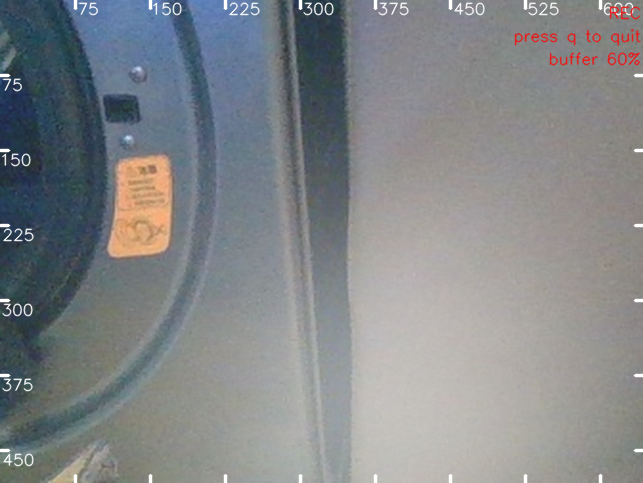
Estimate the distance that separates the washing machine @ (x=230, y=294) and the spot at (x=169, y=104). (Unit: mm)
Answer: Roughly 118 millimetres
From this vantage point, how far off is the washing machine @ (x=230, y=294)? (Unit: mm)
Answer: Roughly 460 millimetres
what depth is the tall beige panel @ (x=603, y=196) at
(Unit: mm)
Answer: Roughly 418 millimetres
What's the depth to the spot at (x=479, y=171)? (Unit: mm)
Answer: Roughly 423 millimetres
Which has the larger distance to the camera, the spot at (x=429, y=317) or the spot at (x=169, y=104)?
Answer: The spot at (x=429, y=317)
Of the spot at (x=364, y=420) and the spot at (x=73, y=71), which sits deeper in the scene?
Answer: The spot at (x=364, y=420)
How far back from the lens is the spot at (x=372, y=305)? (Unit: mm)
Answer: Roughly 483 millimetres
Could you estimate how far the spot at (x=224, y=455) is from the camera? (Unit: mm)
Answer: Roughly 525 millimetres
